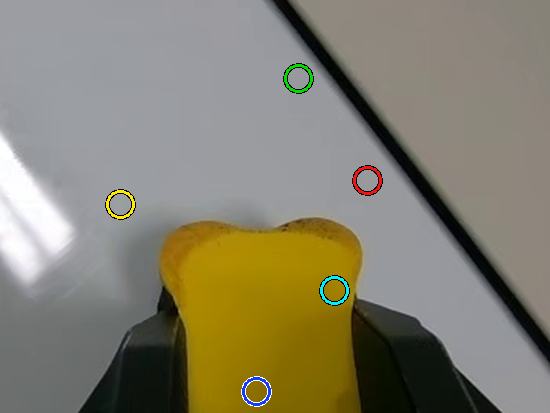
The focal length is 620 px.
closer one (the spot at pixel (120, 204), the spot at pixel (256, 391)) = spot at pixel (256, 391)
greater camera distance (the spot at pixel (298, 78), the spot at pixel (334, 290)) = spot at pixel (298, 78)
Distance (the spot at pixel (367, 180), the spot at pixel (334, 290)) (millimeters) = 44
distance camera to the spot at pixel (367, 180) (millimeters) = 135
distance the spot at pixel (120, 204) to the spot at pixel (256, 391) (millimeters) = 56
